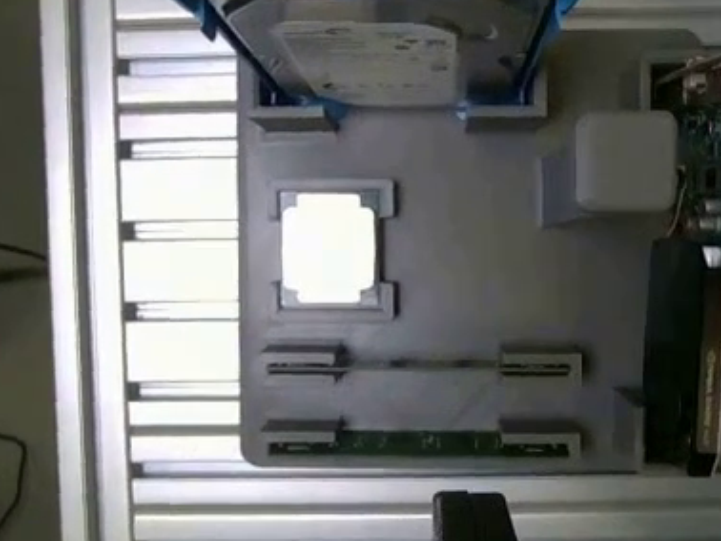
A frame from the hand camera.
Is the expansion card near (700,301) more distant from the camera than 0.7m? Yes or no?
No
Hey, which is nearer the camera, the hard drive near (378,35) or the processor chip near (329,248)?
The hard drive
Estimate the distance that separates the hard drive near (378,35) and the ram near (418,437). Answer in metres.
0.189m
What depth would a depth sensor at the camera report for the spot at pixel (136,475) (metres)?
0.383m
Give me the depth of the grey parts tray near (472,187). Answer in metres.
0.351m
